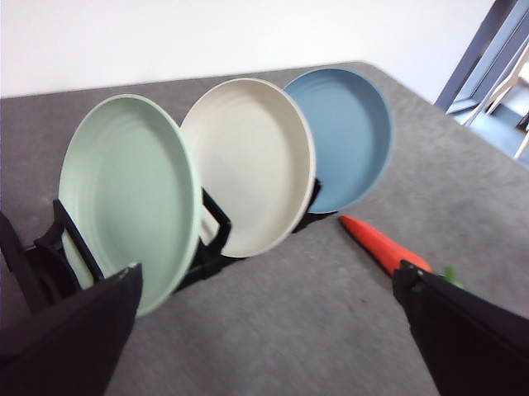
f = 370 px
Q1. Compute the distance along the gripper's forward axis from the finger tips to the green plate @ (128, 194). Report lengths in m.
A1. 0.243

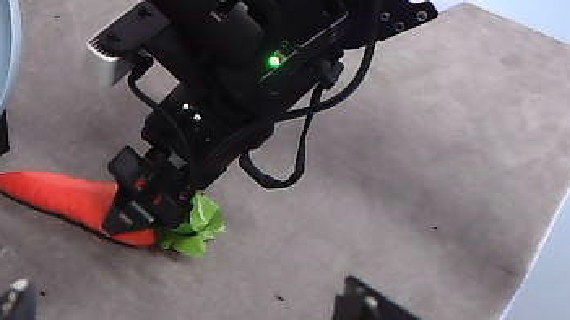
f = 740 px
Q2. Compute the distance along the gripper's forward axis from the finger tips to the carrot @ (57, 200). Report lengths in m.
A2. 0.380

